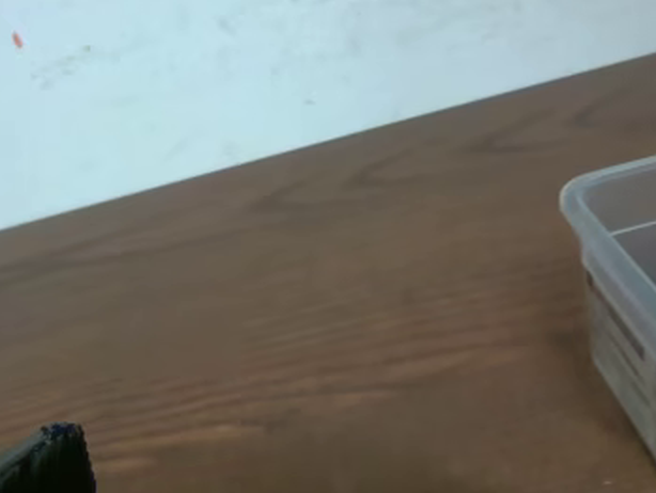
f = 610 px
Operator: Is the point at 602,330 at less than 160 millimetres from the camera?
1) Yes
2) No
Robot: 2
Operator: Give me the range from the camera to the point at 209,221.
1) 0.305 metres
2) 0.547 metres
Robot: 2
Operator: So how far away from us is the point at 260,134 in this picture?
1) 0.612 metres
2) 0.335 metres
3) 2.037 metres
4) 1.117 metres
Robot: 1
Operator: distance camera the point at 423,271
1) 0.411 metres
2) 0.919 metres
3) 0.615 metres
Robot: 1
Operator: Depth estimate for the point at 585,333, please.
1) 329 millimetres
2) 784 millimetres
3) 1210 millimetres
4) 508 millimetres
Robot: 1
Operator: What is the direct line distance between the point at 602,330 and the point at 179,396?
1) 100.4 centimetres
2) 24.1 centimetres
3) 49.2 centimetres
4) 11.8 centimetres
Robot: 2
